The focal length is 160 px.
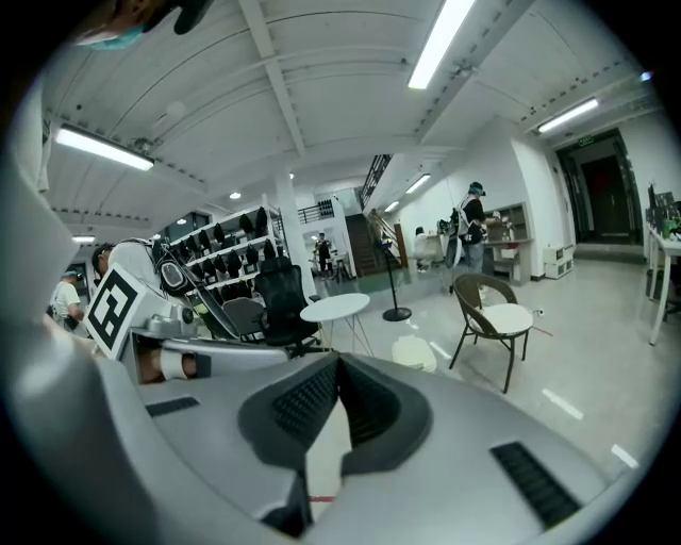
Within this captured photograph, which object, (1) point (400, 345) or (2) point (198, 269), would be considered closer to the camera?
(1) point (400, 345)

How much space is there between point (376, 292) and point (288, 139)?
9.249 ft

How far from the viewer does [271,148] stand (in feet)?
6.663

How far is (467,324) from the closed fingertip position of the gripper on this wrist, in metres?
1.212

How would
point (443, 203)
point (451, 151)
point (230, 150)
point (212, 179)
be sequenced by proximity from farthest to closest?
point (443, 203)
point (451, 151)
point (212, 179)
point (230, 150)

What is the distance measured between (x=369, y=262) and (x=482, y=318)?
3.964 metres

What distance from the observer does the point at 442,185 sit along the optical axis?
11.940 ft

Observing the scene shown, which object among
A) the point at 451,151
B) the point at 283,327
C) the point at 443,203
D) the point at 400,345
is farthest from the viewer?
the point at 443,203

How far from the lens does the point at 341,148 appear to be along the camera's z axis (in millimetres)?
2296

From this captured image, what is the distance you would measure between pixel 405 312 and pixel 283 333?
1645 millimetres

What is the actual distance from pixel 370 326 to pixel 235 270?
1981 millimetres

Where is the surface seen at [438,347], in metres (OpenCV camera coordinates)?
(0.888, 0.710, 1.283)

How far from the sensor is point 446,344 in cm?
128.9

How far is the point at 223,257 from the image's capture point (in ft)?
6.111

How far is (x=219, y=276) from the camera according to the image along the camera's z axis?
6.693 feet

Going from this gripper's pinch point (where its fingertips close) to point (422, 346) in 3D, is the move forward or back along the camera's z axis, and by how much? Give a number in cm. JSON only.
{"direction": "forward", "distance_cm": 69.6}

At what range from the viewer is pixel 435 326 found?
1.645 meters

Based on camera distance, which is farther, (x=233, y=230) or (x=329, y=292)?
(x=329, y=292)

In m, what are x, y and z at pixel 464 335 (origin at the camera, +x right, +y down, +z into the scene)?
(0.844, 0.450, 0.919)

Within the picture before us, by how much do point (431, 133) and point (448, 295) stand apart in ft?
8.997

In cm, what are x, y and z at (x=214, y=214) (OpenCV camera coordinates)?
(-549.1, -242.8, 548.0)

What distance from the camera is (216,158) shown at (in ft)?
5.693

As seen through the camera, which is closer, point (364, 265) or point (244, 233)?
point (244, 233)

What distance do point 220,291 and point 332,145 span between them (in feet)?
9.369

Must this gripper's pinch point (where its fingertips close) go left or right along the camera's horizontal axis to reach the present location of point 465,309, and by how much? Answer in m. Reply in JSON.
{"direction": "right", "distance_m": 0.731}

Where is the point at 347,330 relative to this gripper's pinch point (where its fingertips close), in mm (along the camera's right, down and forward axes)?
(56, 750, 1993)

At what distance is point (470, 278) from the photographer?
101.7 cm
